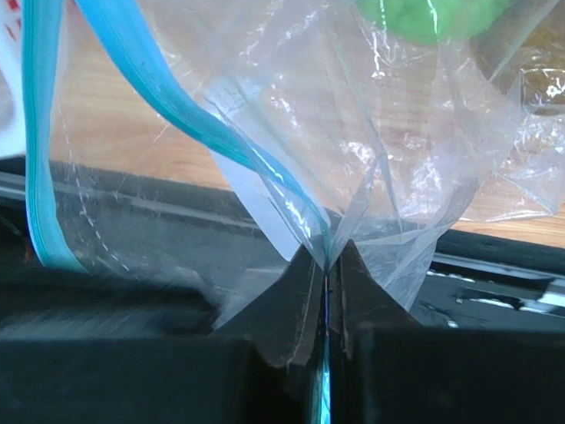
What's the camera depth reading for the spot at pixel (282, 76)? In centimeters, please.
Maybe 28.8 cm.
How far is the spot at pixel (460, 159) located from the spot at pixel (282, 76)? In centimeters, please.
Close to 11.6 cm.
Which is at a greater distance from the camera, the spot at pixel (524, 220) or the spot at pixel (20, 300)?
Farther: the spot at pixel (524, 220)
